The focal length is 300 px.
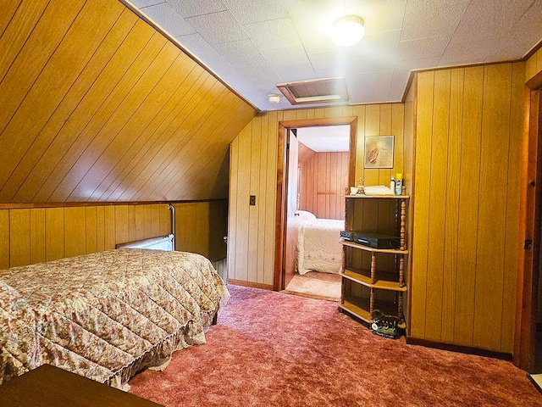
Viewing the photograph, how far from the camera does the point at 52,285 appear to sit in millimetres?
1580

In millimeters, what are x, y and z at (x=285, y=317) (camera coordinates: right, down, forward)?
(141, 1083, 2840)

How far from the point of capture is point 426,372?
2.00m

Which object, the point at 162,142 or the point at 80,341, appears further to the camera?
the point at 162,142

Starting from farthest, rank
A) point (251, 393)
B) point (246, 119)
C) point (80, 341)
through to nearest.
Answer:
point (246, 119) > point (251, 393) > point (80, 341)

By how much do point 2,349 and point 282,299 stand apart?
8.23ft

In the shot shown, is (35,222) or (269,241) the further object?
(269,241)

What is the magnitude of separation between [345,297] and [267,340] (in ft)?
4.07

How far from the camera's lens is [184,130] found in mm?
2891

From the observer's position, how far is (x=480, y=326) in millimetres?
2242

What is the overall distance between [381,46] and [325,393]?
7.33 ft

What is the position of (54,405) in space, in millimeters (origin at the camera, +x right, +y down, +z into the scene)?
(-507, 473, 700)

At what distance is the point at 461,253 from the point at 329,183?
4971mm

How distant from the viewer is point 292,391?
1.76 meters

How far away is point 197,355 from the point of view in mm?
2115

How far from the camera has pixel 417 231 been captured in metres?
2.38

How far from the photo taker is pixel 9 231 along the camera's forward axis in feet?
6.85

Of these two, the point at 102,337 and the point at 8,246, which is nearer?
the point at 102,337

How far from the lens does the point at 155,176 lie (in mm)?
3127

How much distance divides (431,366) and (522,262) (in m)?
0.96

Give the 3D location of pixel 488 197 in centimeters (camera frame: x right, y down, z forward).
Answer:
(161, -5, 221)

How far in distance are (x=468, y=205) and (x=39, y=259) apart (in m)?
3.29

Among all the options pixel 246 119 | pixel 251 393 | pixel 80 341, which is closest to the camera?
pixel 80 341
